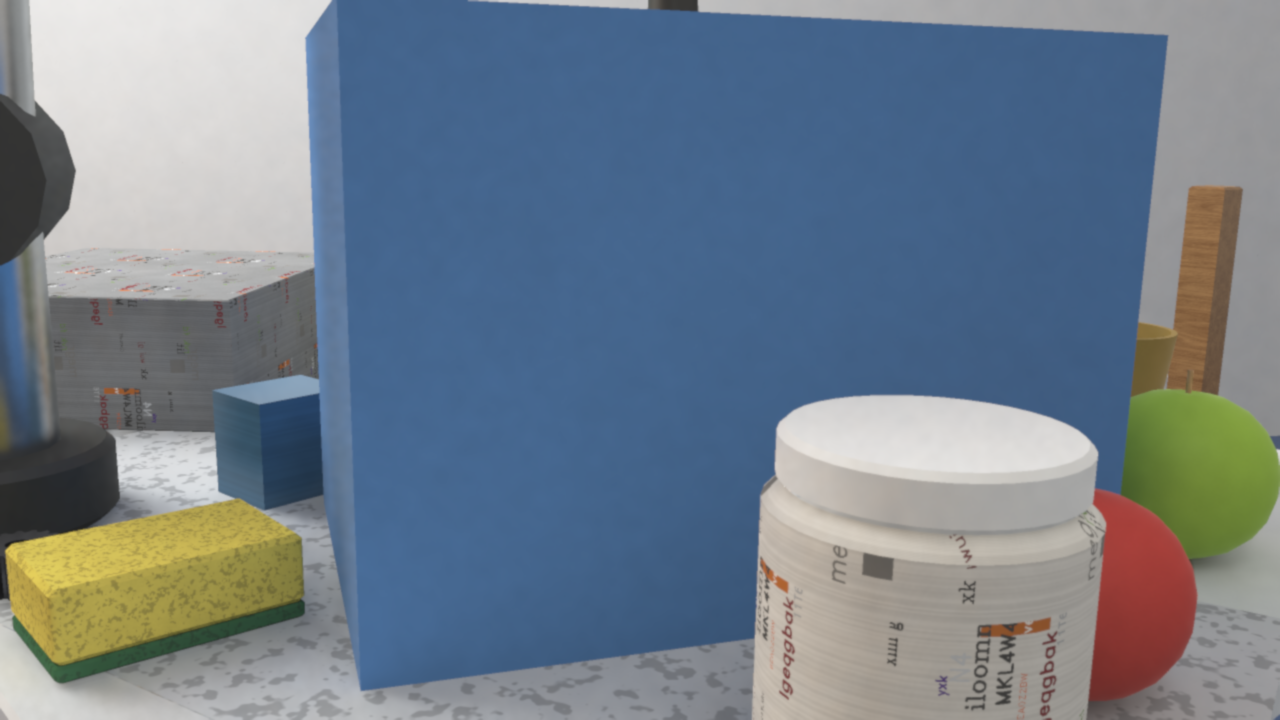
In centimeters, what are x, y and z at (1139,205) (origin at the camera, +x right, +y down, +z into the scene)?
(19.0, -5.9, 44.0)

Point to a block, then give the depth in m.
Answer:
[269, 441], 0.549 m

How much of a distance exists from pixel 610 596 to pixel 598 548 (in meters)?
0.019

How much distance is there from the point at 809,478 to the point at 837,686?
0.050 meters

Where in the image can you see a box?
[175, 331]

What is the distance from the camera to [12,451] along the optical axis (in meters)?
0.510

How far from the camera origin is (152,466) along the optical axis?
24.38 inches

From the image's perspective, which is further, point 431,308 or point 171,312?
point 171,312

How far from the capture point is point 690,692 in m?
0.383

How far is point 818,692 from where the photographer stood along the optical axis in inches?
11.03

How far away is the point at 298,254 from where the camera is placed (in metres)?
0.901

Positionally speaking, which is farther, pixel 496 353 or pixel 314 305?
pixel 314 305

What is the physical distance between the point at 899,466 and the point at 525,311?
5.90 inches

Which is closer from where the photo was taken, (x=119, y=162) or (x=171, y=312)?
(x=171, y=312)

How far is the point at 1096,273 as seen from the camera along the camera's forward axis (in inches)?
17.32

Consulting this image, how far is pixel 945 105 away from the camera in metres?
0.405

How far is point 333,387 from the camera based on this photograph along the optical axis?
44.3cm

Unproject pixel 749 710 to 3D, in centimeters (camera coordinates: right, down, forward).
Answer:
(3.5, 11.3, 37.1)

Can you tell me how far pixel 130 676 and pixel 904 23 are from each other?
342 millimetres
